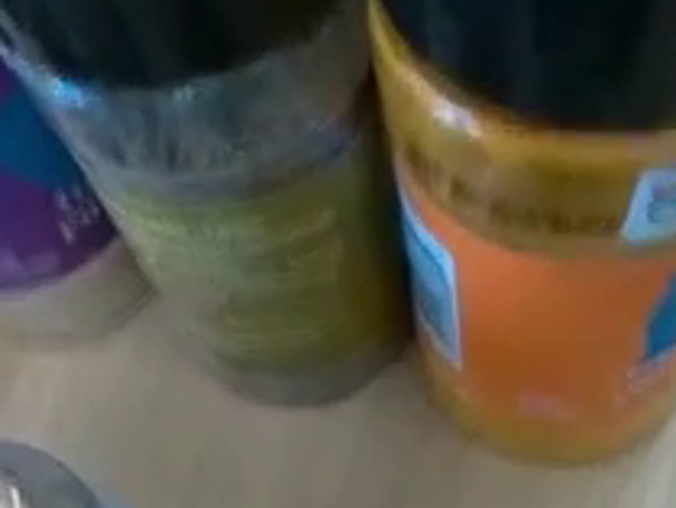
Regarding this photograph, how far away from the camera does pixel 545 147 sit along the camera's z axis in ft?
0.32

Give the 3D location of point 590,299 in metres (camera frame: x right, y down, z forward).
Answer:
(0.028, 0.005, 0.117)

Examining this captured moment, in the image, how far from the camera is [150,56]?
0.342 feet

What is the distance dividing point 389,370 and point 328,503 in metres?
0.03

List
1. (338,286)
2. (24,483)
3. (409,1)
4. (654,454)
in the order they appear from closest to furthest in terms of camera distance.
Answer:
1. (409,1)
2. (24,483)
3. (338,286)
4. (654,454)

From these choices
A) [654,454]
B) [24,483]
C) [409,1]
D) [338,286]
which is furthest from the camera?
[654,454]

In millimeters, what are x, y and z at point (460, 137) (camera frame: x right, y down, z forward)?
(12, -11, 101)

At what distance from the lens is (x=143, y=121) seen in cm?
11.2

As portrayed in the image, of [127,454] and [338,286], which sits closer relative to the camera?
[338,286]

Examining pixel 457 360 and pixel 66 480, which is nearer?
pixel 66 480

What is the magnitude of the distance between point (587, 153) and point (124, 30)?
44 millimetres

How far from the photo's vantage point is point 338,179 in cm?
12.7

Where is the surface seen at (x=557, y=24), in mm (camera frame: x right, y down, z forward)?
(17, -18, 84)

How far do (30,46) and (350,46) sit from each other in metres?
0.03

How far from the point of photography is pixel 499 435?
0.532 ft

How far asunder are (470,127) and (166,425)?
0.332ft

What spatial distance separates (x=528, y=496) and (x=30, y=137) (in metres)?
0.09

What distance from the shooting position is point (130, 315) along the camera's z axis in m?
0.19

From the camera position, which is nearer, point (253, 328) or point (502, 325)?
point (502, 325)

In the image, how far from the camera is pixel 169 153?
0.12 meters

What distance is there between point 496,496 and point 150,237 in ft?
0.23

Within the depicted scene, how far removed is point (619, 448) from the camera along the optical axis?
0.536ft

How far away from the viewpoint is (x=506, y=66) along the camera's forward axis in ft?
0.30
